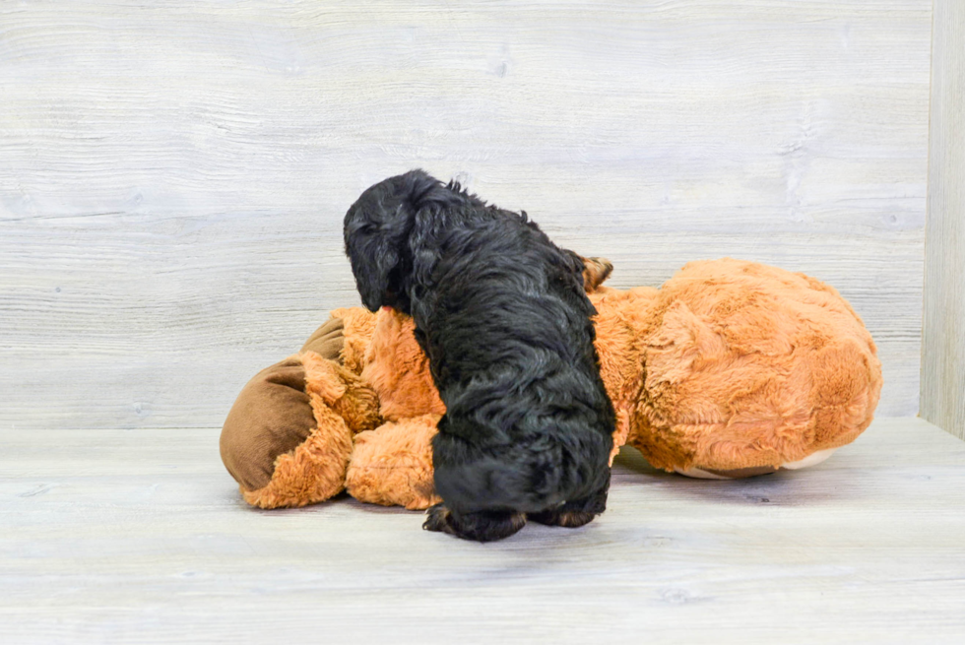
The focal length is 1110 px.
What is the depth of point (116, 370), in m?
1.030
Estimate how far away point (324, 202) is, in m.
0.994
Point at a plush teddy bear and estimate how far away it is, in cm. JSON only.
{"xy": [654, 362], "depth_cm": 84.4}
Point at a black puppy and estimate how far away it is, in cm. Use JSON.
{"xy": [492, 354], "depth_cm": 71.2}
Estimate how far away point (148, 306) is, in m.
1.017
